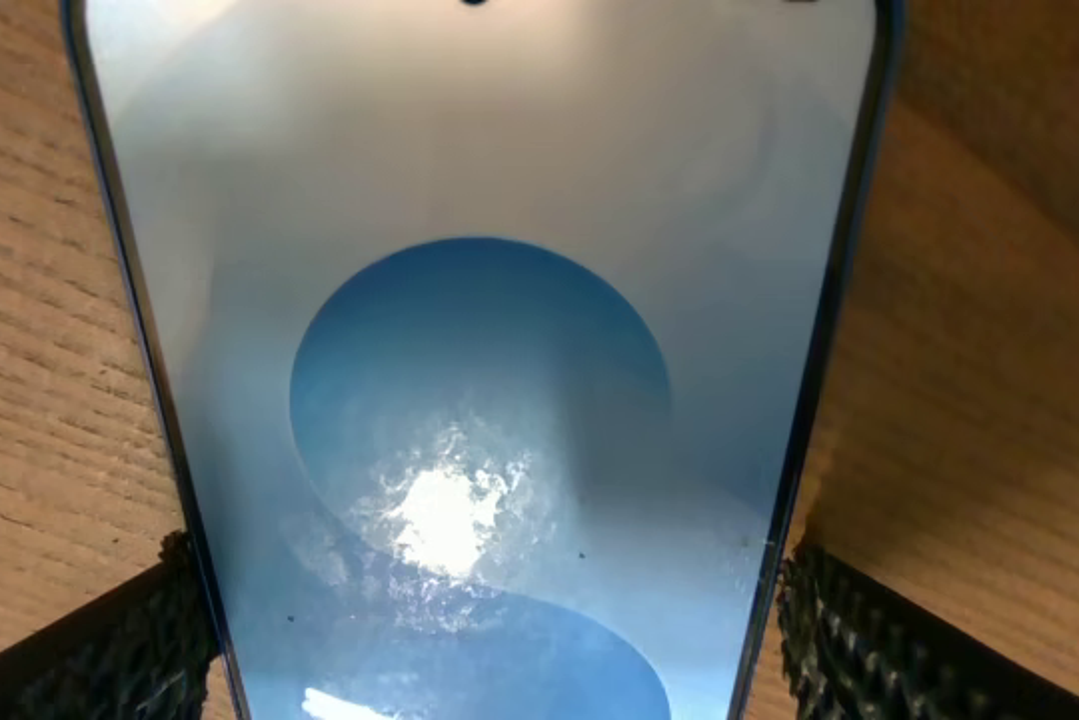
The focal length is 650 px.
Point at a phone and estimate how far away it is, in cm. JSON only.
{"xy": [486, 211], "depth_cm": 7.1}
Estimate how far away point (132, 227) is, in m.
0.073
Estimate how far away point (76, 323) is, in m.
0.079
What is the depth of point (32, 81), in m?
0.068
